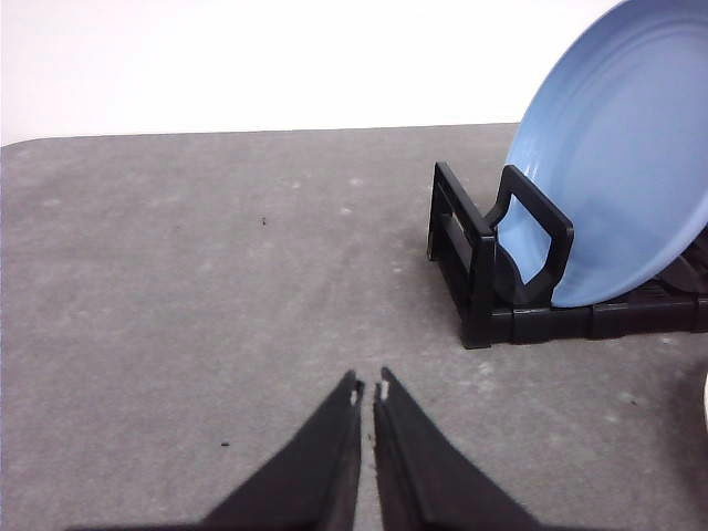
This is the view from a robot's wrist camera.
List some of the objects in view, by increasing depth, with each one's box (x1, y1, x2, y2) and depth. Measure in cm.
- black dish rack: [427, 163, 708, 348], 31.9 cm
- light blue plate: [499, 0, 708, 306], 33.6 cm

